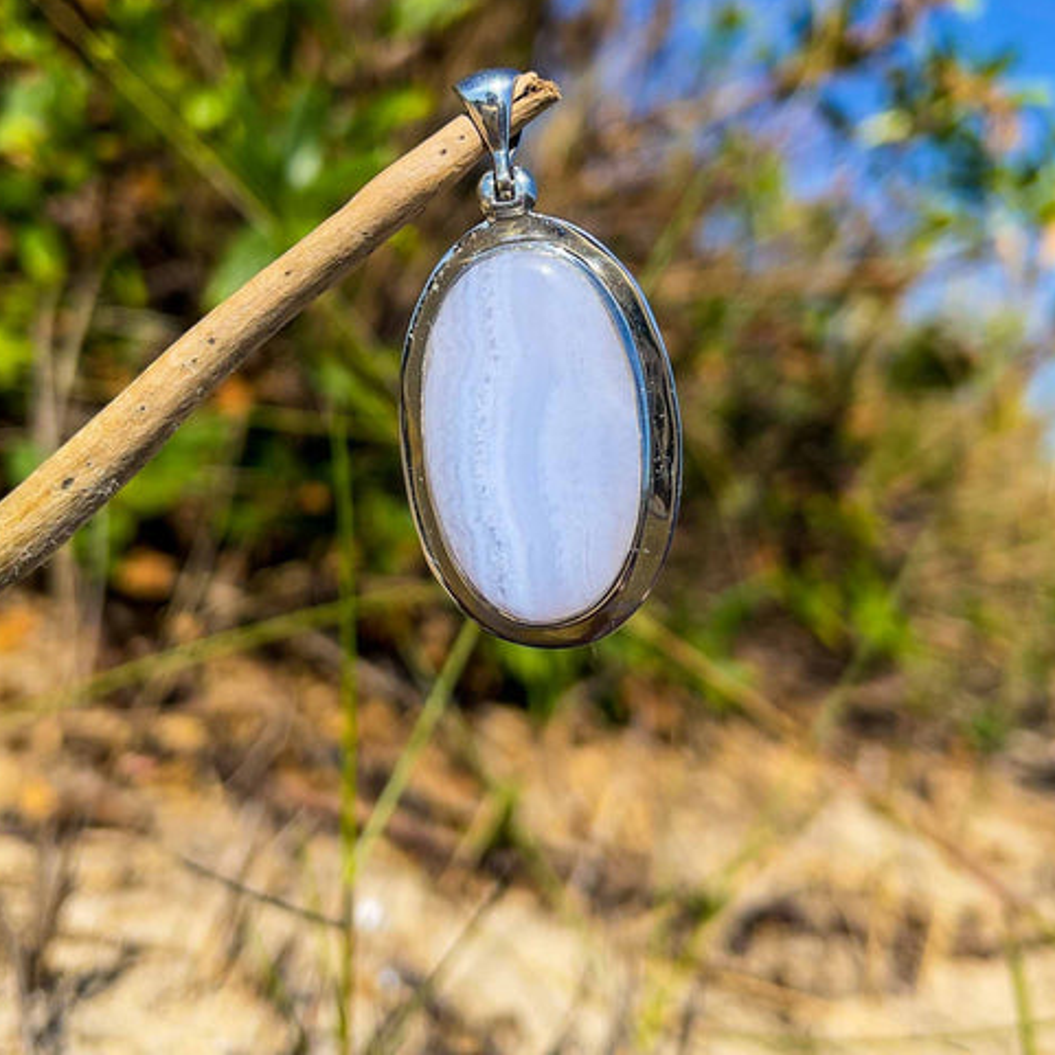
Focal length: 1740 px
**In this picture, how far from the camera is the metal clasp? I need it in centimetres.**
13.8

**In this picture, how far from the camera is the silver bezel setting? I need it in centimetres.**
15.3

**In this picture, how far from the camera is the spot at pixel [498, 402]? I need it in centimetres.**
15.8

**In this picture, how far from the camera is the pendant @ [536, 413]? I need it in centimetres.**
15.8

